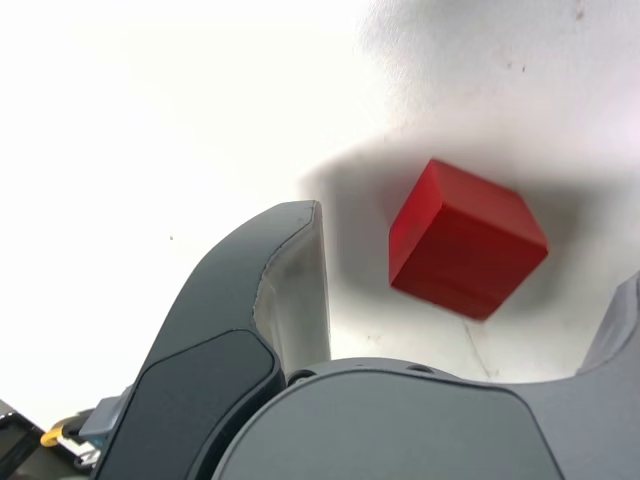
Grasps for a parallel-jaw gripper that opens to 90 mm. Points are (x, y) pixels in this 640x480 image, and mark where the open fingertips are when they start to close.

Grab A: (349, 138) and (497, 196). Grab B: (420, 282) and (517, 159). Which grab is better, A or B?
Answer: B

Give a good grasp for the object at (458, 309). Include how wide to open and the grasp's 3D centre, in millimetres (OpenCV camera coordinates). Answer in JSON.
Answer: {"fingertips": [[356, 178], [536, 275]], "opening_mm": 89, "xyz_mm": [55, -5, 160]}

